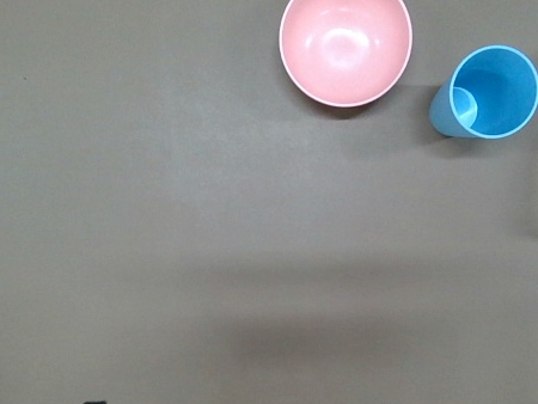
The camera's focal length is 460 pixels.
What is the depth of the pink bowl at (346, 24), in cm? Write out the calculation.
Real size ≈ 13.5 cm
Opposite edges: (280, 38), (411, 38)
Size in pixels = 411 − 280 = 131 px
Depth = focal length × real size ÷ size in pixels = 460 × 13.5 ÷ 131 = 47.4 cm
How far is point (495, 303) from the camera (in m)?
0.551
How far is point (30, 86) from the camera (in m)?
0.528
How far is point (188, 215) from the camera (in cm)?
54.3
